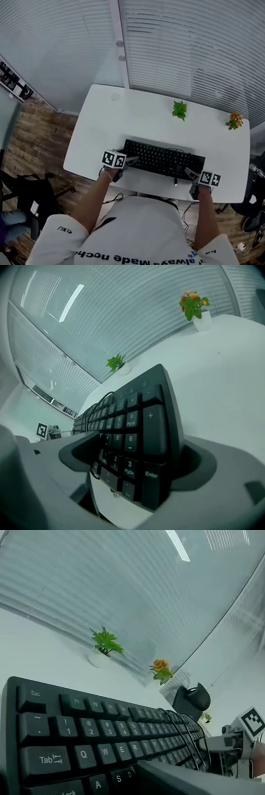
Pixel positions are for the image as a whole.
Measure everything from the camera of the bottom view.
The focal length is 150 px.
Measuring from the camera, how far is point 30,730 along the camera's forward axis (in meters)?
0.067

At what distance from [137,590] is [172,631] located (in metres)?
0.325

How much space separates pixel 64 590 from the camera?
15.47 inches

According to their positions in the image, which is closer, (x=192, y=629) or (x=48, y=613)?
(x=48, y=613)

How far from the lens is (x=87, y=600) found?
0.454 m

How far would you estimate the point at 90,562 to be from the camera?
1.306ft

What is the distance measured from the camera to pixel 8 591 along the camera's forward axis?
290mm

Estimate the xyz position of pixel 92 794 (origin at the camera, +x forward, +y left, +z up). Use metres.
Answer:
(0.070, 0.018, -0.081)

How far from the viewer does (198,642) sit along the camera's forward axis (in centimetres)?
103.0

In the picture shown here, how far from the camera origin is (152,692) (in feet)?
2.560

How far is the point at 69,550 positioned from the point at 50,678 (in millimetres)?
349

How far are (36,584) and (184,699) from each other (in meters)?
1.471

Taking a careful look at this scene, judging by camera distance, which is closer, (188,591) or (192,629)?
(188,591)

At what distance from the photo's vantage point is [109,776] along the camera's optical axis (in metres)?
0.085

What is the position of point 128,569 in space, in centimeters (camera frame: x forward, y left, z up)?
(48.2, -0.4, 30.1)

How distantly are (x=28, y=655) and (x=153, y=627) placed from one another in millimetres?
567

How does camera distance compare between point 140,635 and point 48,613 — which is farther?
point 140,635

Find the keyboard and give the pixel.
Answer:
(93, 729)
